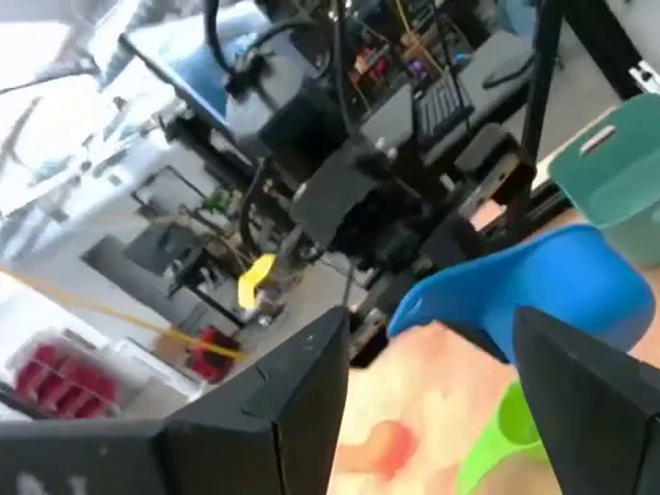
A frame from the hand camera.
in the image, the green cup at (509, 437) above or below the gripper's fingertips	below
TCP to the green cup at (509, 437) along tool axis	20.9 cm
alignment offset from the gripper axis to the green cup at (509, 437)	9.0 cm to the right; 22.6 cm down
